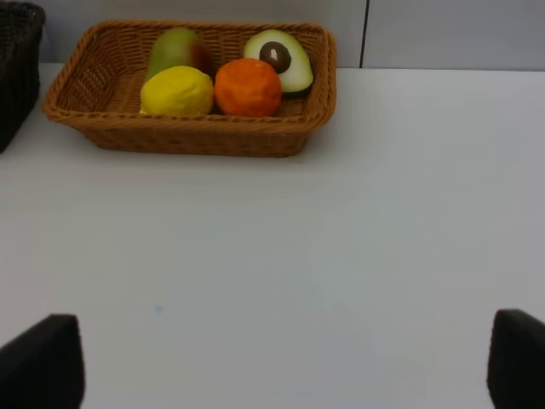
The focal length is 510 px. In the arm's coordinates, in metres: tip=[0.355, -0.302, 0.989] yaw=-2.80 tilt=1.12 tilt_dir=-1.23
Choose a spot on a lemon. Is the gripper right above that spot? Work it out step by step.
Lemon: at (176, 93)
Spot straight below the gripper: below the image
Offset right in the image ~ -0.102 m
Offset up in the image ~ 0.382 m
Image right, in the arm's axes = (cos(yaw), sin(yaw)) = (cos(-2.80), sin(-2.80)) = (-0.942, -0.335)
Image up, in the arm's axes = (-sin(yaw), cos(yaw)) = (0.335, -0.942)
Move = offset right * image right + offset up * image up = -0.102 * (-0.942, -0.335) + 0.382 * (0.335, -0.942) = (0.224, -0.326) m
Goal = tip + move = (0.355, -0.302) + (0.224, -0.326) = (0.579, -0.628) m
Length of the move = sqrt(0.224**2 + (-0.326)**2) = 0.396 m
Lined up (within 0.02 m)? 0.396 >= 0.02, so no
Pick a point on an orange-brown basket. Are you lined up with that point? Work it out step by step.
Orange-brown basket: at (196, 136)
Spot straight below the gripper: below the image
Offset right in the image ~ -0.083 m
Offset up in the image ~ 0.350 m
Image right, in the arm's axes = (cos(yaw), sin(yaw)) = (cos(-2.80), sin(-2.80)) = (-0.942, -0.335)
Image up, in the arm's axes = (-sin(yaw), cos(yaw)) = (0.335, -0.942)
Move = offset right * image right + offset up * image up = -0.083 * (-0.942, -0.335) + 0.350 * (0.335, -0.942) = (0.195, -0.302) m
Goal = tip + move = (0.355, -0.302) + (0.195, -0.302) = (0.550, -0.604) m
Length of the move = sqrt(0.195**2 + (-0.302)**2) = 0.359 m
Lined up (within 0.02 m)? 0.359 >= 0.02, so no
